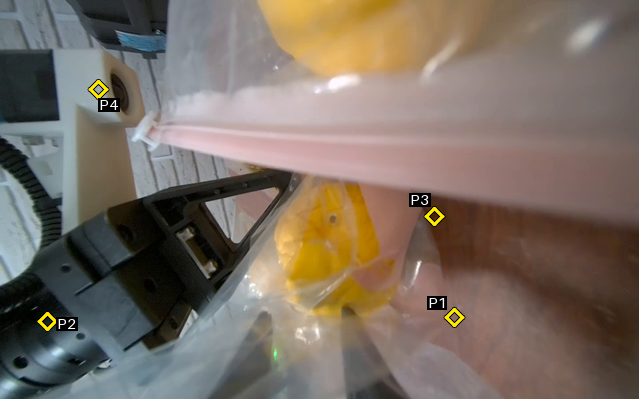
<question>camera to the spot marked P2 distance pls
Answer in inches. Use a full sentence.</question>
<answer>The depth of the spot marked P2 is 3.7 in.</answer>
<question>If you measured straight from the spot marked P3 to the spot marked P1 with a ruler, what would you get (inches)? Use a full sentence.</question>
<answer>In the real scene, the spot marked P3 and the spot marked P1 are separated by 1.8 in, point to point.</answer>
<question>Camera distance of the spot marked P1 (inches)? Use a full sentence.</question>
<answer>The spot marked P1 sits 4.0 in from the camera.</answer>
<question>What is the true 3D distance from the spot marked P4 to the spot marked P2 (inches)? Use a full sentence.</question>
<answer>The straight-line distance between the spot marked P4 and the spot marked P2 is 3.9 in.</answer>
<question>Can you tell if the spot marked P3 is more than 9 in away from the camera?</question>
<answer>No</answer>
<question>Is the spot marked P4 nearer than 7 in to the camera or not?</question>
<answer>Yes</answer>
